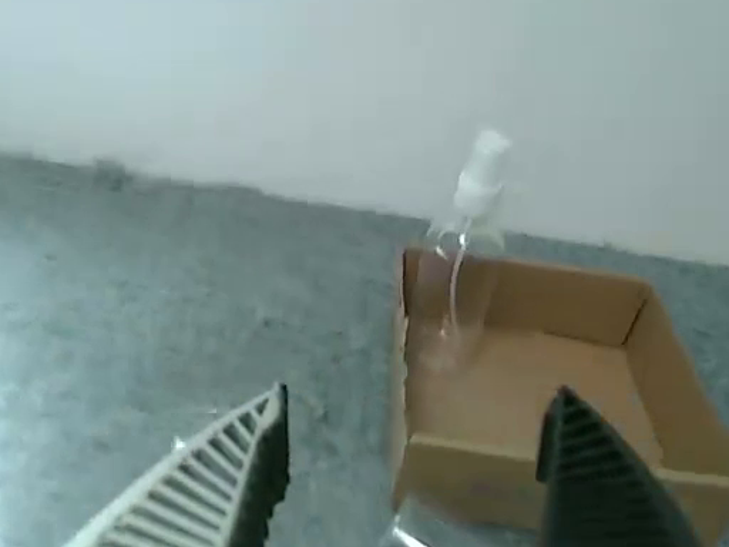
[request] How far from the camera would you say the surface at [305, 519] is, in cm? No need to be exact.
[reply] 29
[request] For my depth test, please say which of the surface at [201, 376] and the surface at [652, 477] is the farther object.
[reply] surface at [201, 376]
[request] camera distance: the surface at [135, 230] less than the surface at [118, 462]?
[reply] no
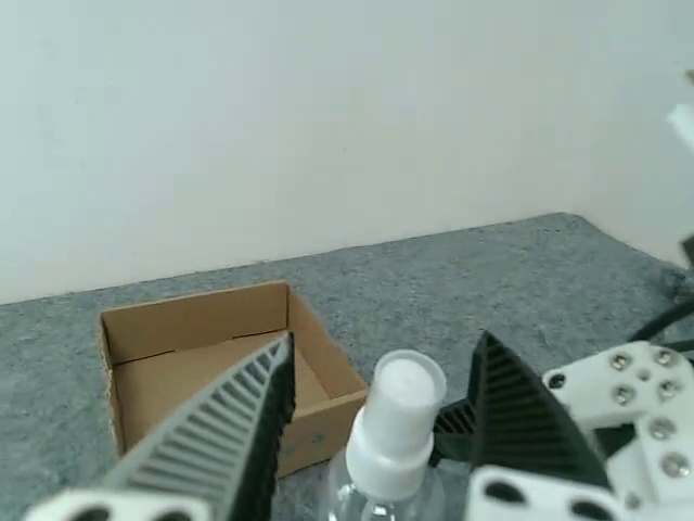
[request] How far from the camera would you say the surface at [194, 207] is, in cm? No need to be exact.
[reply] 52
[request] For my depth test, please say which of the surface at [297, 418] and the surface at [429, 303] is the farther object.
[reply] surface at [429, 303]
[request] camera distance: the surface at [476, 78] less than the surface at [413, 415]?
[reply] no
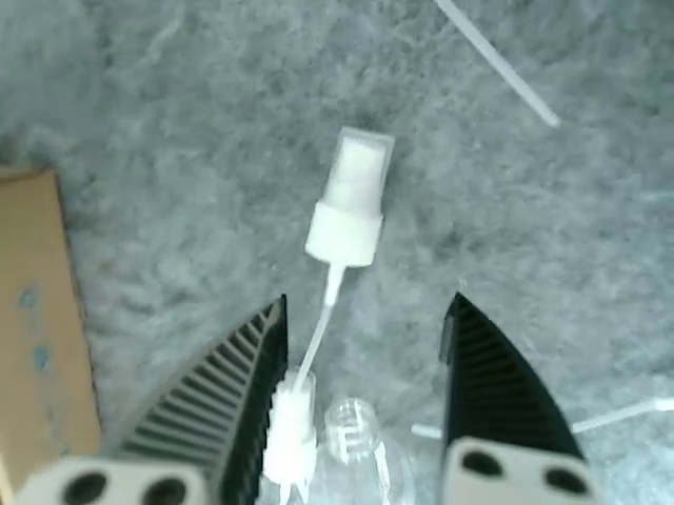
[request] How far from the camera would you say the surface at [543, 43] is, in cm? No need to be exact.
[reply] 15
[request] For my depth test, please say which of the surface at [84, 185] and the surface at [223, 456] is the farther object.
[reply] surface at [84, 185]
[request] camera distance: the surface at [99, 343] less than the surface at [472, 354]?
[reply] no
